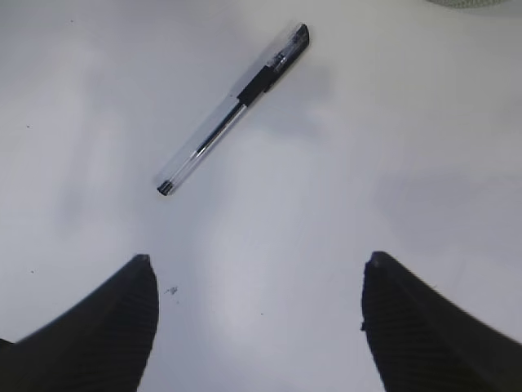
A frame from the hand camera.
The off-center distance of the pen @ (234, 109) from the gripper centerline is 1.3 centimeters to the left.
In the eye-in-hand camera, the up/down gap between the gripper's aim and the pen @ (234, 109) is 0.5 centimeters up.
